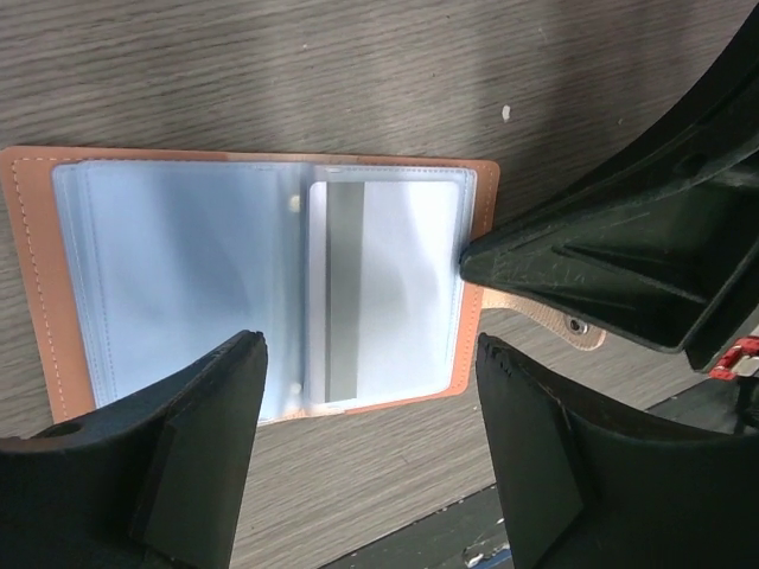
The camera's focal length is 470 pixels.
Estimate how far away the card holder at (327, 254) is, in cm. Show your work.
Actual size ≈ 15.9 cm
Edge pixels: (27, 283), (479, 294)
Apparent size = √((479 − 27)² + (294 − 283)²) = 452 px
Depth = focal length × actual size / apparent size = 470 × 15.9 / 452 = 16.5 cm
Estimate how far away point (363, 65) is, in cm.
15.0
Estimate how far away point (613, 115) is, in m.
0.19
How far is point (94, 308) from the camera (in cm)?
14.6
